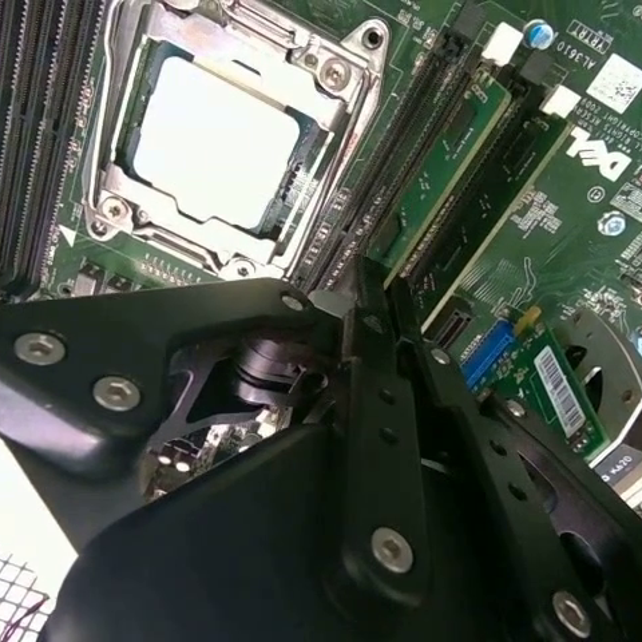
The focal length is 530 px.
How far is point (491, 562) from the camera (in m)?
0.074
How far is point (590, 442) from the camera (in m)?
0.127
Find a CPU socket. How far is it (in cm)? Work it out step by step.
Pixel: (236, 117)
Endpoints: (98, 118), (351, 156)
Size in the image = √((351 - 98)² + (156 - 118)²) = 256 px
Actual size ≈ 7.7 cm
Distance from the camera = focal length × actual size / size in the image = 530 × 7.7 / 256 = 15.9 cm
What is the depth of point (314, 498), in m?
0.075
